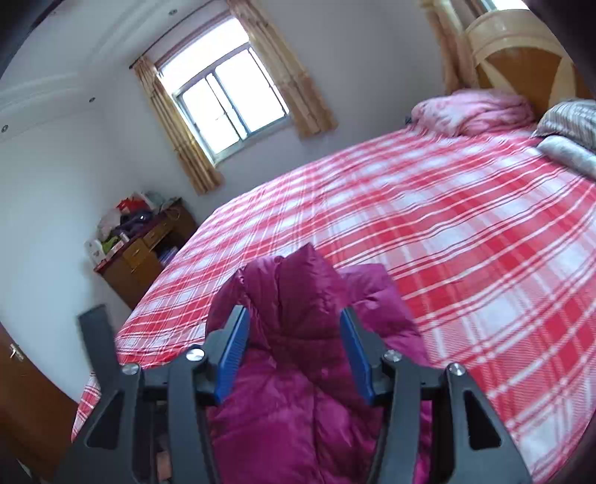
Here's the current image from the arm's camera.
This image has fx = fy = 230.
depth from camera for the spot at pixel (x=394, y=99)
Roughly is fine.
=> Around 5 ft.
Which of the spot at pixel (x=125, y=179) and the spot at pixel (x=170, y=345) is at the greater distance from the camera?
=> The spot at pixel (x=125, y=179), I'd say.
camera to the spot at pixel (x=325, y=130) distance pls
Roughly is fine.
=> Maybe 6 ft.
